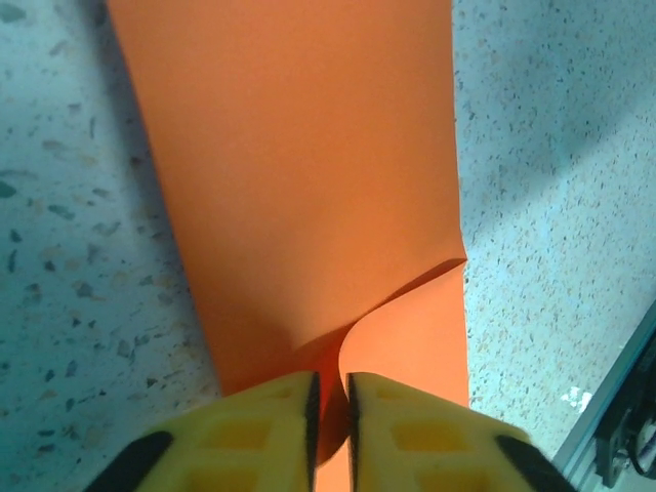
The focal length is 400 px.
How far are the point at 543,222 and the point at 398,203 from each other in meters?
0.101

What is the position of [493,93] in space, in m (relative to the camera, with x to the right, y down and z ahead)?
(0.058, -0.053, 0.140)

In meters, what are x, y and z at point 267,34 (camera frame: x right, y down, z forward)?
(-0.013, -0.045, 0.084)

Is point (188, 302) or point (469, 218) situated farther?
point (469, 218)

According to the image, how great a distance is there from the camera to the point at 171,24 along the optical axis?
72 millimetres

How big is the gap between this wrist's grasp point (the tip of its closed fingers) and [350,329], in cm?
2.4

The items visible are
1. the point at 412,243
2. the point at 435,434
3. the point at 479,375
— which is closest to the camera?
the point at 435,434

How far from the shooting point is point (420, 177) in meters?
0.123

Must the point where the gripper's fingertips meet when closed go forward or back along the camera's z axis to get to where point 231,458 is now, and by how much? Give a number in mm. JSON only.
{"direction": "back", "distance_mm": 36}

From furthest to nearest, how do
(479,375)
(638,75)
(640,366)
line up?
(640,366) > (638,75) > (479,375)

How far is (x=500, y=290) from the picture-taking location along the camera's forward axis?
6.62 inches

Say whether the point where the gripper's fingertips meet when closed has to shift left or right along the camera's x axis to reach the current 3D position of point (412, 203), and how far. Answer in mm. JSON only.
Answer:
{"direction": "right", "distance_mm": 25}

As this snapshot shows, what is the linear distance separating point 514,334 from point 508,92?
106mm

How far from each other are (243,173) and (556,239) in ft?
0.553

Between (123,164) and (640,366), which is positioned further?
(640,366)

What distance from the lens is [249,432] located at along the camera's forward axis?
0.224 feet

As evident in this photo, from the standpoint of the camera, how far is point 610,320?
0.887 ft

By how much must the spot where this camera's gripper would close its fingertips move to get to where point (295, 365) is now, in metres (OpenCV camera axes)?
(-0.010, -0.003, 0.011)

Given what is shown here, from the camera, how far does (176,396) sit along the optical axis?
0.087 m

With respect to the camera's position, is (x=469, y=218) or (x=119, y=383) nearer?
(x=119, y=383)

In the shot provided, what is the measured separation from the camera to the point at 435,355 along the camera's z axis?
144mm

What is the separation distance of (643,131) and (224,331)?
0.922 feet

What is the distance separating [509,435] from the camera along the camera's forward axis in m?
0.063

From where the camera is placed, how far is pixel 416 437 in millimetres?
69

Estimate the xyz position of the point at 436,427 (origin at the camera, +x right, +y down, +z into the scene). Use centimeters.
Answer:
(1.9, 3.1, 6.8)

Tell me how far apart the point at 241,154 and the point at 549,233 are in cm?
16.1
